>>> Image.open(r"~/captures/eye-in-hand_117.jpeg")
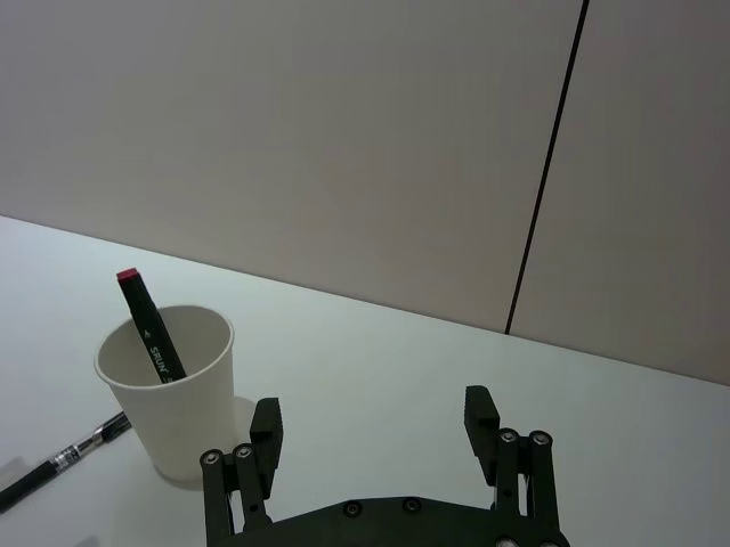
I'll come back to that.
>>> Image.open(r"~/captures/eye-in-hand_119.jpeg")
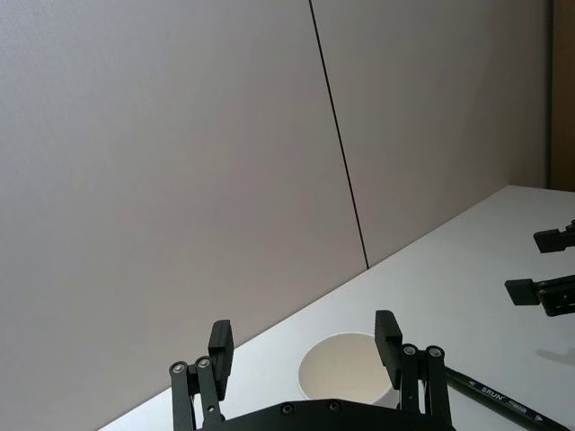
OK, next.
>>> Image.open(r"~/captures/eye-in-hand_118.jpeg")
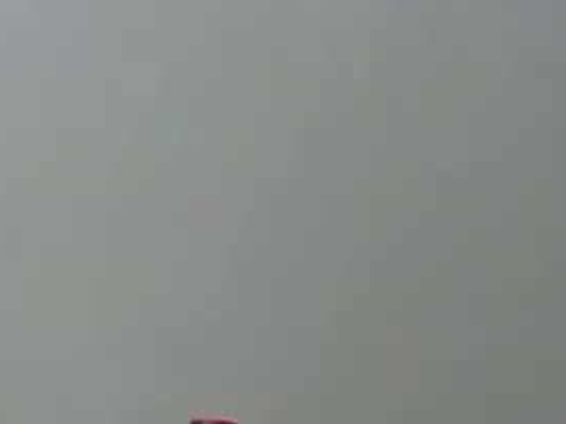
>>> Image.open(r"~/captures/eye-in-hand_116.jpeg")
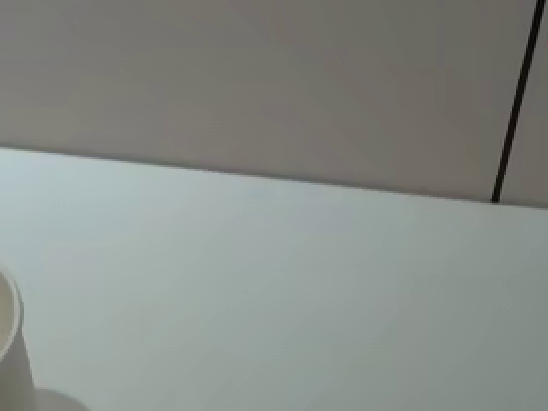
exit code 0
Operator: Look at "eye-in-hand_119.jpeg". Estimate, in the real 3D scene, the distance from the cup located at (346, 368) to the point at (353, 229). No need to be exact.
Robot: Between the cup located at (346, 368) and the point at (353, 229), the distance is 0.29 metres.
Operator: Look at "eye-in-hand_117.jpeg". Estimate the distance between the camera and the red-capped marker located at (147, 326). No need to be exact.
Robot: The distance from the camera to the red-capped marker located at (147, 326) is 0.32 metres.
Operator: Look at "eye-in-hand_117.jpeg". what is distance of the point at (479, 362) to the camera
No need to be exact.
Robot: The estimated depth of the point at (479, 362) from the camera is 0.46 metres.
